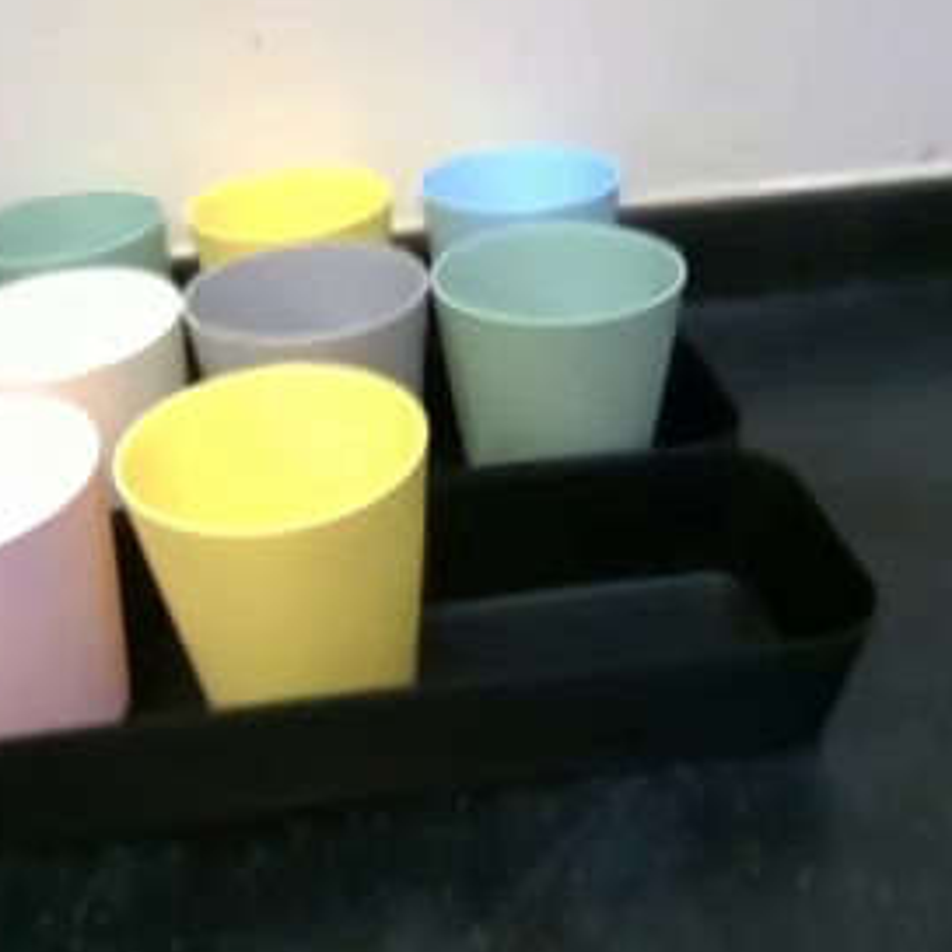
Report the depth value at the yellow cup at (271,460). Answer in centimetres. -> About 32.1 cm.
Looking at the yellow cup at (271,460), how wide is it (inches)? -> About 2.6 in.
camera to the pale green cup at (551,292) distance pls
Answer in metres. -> About 0.417 m.
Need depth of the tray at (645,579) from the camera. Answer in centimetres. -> About 36.4 cm.
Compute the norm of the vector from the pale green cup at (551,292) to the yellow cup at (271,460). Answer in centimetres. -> About 14.7 cm.
